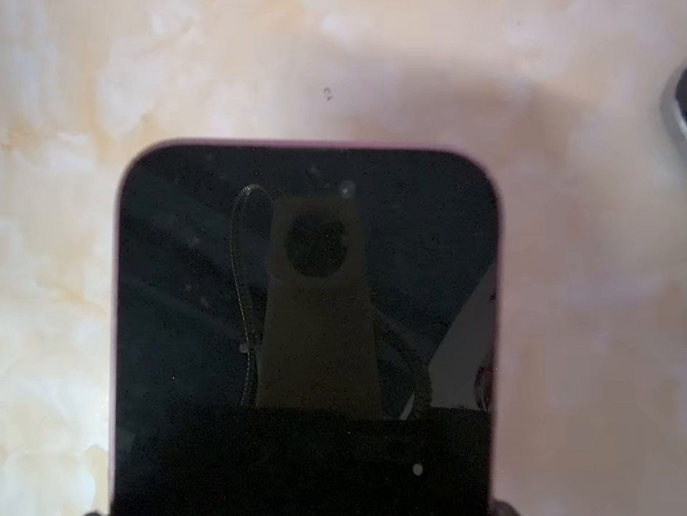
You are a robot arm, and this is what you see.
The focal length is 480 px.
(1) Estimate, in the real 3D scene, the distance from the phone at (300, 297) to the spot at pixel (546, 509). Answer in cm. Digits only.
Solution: 8.6
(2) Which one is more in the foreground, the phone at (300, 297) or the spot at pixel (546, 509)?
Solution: phone at (300, 297)
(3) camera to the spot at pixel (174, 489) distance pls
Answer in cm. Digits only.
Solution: 8.4
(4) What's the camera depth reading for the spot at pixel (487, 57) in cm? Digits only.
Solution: 13.1
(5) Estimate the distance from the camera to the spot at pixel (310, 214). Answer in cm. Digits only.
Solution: 8.6
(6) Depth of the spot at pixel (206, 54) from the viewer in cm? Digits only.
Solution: 14.8
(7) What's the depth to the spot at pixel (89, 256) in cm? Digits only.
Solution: 15.4
